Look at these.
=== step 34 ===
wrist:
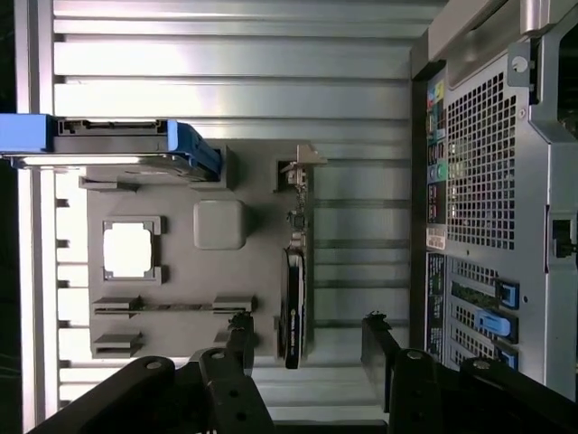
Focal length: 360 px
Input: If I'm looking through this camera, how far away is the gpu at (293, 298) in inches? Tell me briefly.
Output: It's roughly 10.6 inches from the lens.
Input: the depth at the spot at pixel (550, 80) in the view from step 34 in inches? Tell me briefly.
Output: Roughly 7.7 inches from the viewpoint.
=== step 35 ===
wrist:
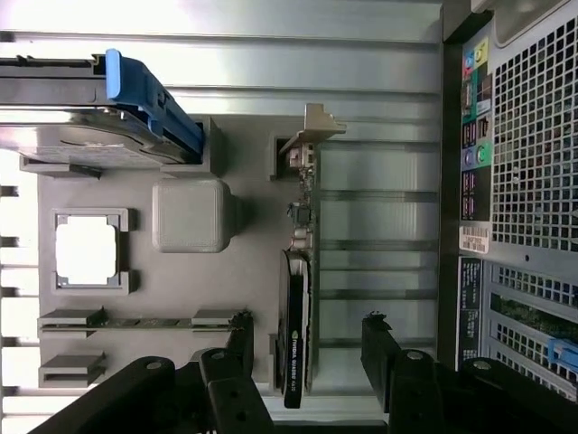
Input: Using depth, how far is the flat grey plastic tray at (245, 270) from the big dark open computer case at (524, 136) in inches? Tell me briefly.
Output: 8.0 inches or so.
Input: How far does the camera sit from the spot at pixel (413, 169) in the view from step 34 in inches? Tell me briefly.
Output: About 13.1 inches.
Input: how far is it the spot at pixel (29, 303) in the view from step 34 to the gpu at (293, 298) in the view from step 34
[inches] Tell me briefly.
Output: 10.7 inches or so.
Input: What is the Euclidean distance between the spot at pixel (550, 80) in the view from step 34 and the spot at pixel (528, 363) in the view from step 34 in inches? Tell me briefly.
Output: Close to 6.3 inches.
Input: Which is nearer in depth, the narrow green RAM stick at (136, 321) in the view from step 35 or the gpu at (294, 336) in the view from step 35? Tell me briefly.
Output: The gpu, by the look of it.
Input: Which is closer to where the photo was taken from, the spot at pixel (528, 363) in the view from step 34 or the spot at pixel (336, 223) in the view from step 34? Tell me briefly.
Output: That would be the spot at pixel (528, 363) in the view from step 34.
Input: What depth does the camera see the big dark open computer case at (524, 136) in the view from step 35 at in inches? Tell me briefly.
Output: That's 7.9 inches.
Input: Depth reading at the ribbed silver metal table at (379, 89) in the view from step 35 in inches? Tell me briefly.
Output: It's 11.0 inches away.
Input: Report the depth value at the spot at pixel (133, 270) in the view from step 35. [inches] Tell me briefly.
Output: I'd estimate 10.8 inches.
